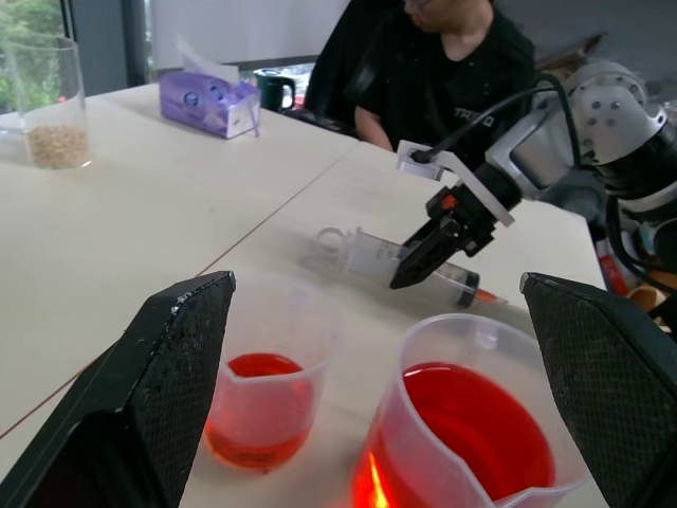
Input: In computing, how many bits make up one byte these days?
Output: Eight bits
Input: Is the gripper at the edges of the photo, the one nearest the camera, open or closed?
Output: The gripper nearest the camera is open.
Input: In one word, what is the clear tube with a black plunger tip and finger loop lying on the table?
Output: Syringe
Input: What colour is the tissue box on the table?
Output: Purple
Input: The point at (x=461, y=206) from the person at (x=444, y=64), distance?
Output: ~0.73 m
